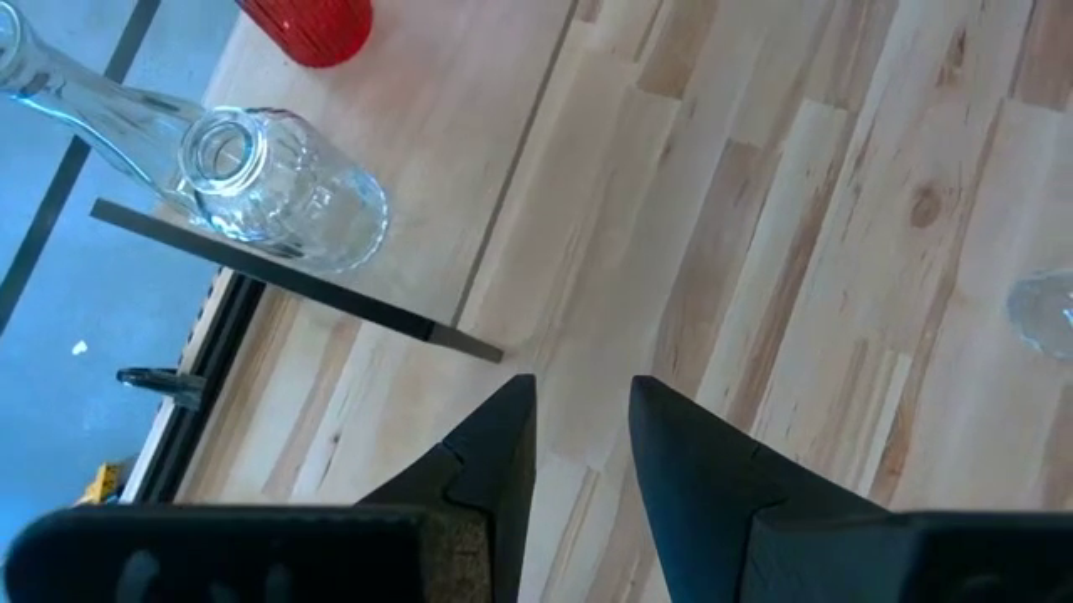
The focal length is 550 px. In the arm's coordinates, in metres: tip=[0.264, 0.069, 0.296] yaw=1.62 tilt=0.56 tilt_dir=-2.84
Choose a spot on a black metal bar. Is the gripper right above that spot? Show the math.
Black metal bar: pixel (109, 211)
Where the gripper would land: (618, 409)
Error right in the picture ≈ -0.255 m
Error up in the picture ≈ 0.101 m
Picture right, in the arm's axes = (cos(yaw), sin(yaw)) = (cos(1.62), sin(1.62)) = (-0.049, 0.999)
Picture up, in the arm's axes = (-sin(yaw), cos(yaw)) = (-0.999, -0.049)
Move = error right · picture right + error up · picture up = -0.255 · (-0.049, 0.999) + 0.101 · (-0.999, -0.049) = (-0.088, -0.260) m
Target = tip + move = (0.264, 0.069) + (-0.088, -0.260) = (0.176, -0.191) m
Distance to move = √((-0.088)² + (-0.260)²) = 0.274 m
Lined up (within 0.02 m)? 0.274 ≥ 0.02, so no
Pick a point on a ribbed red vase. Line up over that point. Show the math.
Ribbed red vase: pixel (319, 27)
Where the gripper would land: (618, 409)
Error right in the picture ≈ -0.149 m
Error up in the picture ≈ 0.201 m
Picture right, in the arm's axes = (cos(yaw), sin(yaw)) = (cos(1.62), sin(1.62)) = (-0.049, 0.999)
Picture up, in the arm's axes = (-sin(yaw), cos(yaw)) = (-0.999, -0.049)
Move = error right · picture right + error up · picture up = -0.149 · (-0.049, 0.999) + 0.201 · (-0.999, -0.049) = (-0.193, -0.159) m
Target = tip + move = (0.264, 0.069) + (-0.193, -0.159) = (0.071, -0.090) m
Distance to move = √((-0.193)² + (-0.159)²) = 0.250 m
Lined up to begin with (within 0.02 m)? 0.250 ≥ 0.02, so no
